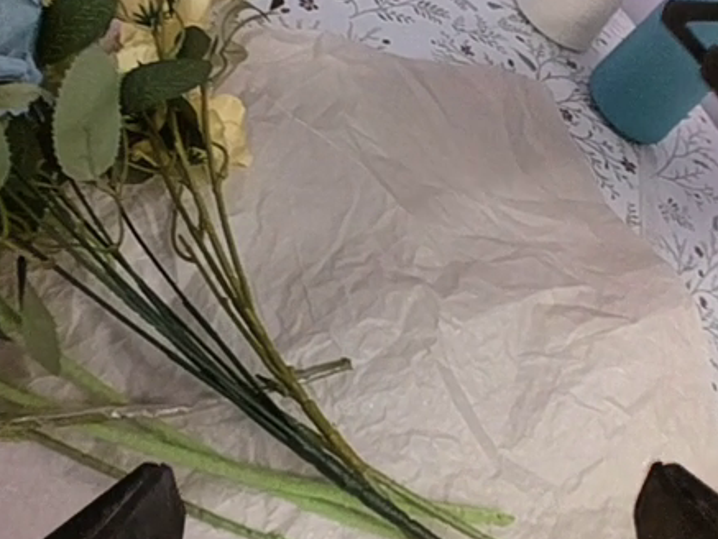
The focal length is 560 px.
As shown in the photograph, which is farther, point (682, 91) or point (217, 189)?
point (682, 91)

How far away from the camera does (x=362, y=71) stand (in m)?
0.370

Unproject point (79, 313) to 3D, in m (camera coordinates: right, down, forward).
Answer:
(-0.129, 0.022, 0.237)

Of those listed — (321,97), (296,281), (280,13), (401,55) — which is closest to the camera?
(296,281)

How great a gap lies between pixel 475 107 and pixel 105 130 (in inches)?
11.20

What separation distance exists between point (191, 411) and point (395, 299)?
11.9 cm

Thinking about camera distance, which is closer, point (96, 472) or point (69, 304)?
point (96, 472)

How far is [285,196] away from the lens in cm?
31.1

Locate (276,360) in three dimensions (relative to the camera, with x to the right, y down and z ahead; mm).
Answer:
(-36, 39, 239)

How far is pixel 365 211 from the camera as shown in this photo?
32.2cm

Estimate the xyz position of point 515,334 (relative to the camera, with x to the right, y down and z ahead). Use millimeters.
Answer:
(87, 37, 305)

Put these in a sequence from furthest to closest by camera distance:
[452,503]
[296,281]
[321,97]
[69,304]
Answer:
[321,97]
[296,281]
[452,503]
[69,304]

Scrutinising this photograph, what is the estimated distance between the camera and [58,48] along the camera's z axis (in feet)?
0.719

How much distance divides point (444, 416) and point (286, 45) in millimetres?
257

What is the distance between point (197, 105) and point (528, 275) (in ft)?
0.701

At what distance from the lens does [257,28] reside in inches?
14.01

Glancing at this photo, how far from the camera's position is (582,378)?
30.3cm

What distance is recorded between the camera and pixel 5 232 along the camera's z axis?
17.0 centimetres

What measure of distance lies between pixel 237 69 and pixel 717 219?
47.3cm

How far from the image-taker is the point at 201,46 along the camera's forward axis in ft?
0.886

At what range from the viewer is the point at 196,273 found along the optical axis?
269 millimetres

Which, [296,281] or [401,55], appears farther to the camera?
[401,55]

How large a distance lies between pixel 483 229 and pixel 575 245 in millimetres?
72
